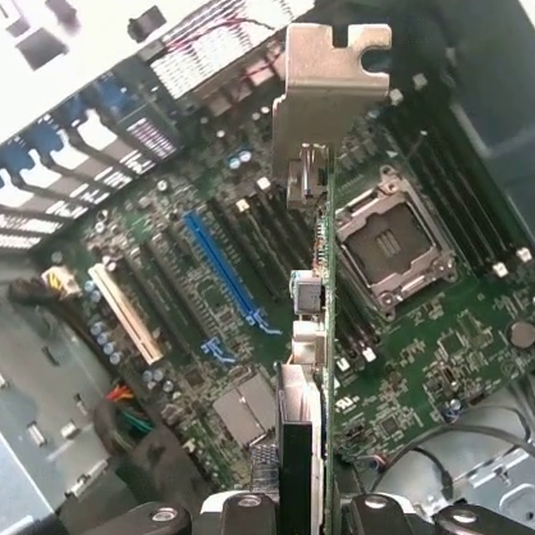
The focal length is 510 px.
**Hey, how wide's the CPU socket at column 396, row 248? Round it. Don't use digits.**
seven centimetres

**Tell me: the CPU socket at column 396, row 248 or the silver bracket at column 329, row 88, which is nearer the camera?**
the silver bracket

**Find the depth of the motherboard at column 175, row 271. Round it. Don't use digits.**
thirty-nine centimetres

**In three-dimensional space, how far apart are the motherboard at column 175, row 271 and the CPU socket at column 396, row 248? Round it. Don't use digits.**
seventeen centimetres

